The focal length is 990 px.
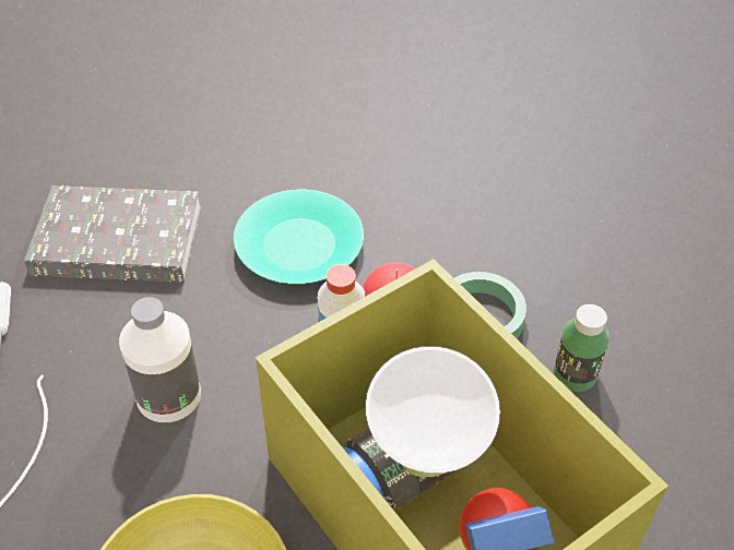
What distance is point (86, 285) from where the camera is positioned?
3.749 feet

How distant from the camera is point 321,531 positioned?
3.087ft

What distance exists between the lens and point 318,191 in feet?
3.997

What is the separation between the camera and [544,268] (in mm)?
1164

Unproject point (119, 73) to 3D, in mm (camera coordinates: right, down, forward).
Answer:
(-352, -287, 1404)

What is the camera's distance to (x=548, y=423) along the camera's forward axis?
34.75 inches

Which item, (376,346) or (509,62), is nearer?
(376,346)

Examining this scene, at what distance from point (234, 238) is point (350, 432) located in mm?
292

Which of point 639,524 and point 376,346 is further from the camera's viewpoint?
point 376,346

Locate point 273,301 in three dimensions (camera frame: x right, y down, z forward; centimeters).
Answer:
(-10.7, 3.1, 112.8)

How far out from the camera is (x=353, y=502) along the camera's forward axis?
817 millimetres

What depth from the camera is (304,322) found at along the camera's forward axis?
110.9 cm

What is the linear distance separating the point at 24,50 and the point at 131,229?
445mm

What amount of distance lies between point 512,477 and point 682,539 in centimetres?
16.8

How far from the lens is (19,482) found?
3.183ft

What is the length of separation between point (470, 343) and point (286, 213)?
0.364 m

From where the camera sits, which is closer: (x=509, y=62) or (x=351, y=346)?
(x=351, y=346)
